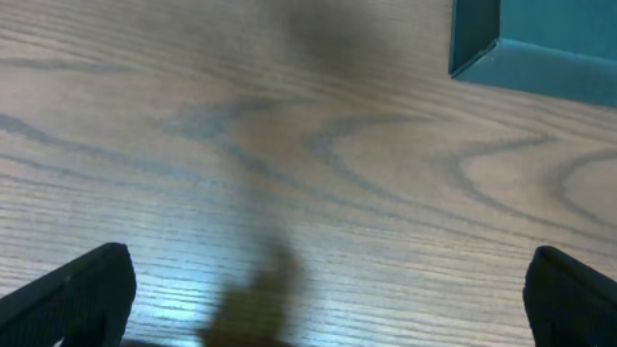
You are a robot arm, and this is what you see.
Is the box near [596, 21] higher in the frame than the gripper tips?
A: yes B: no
A

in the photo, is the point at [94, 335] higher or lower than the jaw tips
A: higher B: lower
B

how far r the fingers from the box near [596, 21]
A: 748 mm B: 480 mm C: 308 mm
C

